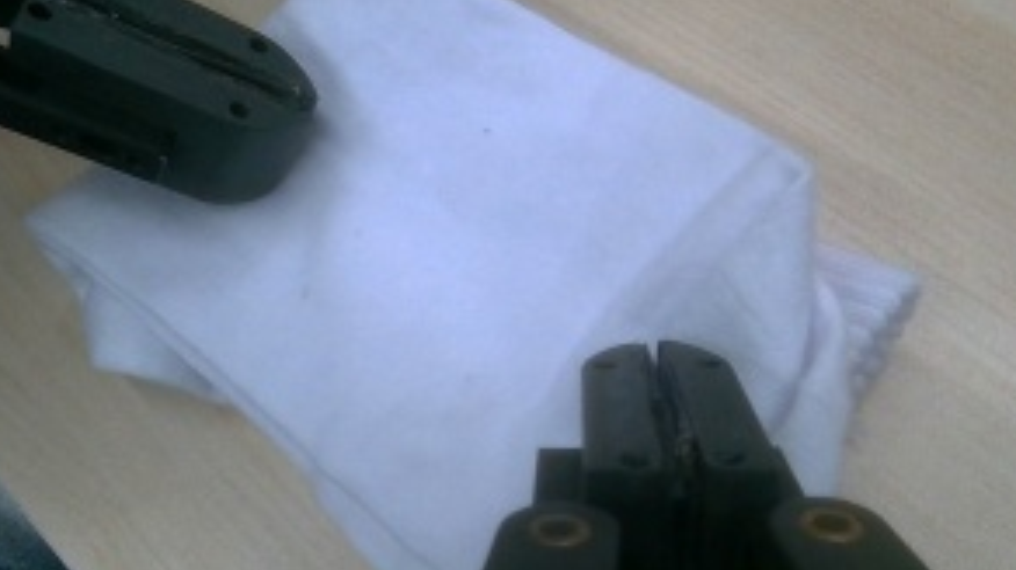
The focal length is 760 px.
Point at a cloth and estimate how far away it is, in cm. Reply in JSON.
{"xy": [534, 213], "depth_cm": 11.5}
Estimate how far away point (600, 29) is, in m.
0.15
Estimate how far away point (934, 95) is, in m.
0.13
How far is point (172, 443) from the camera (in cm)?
15.3
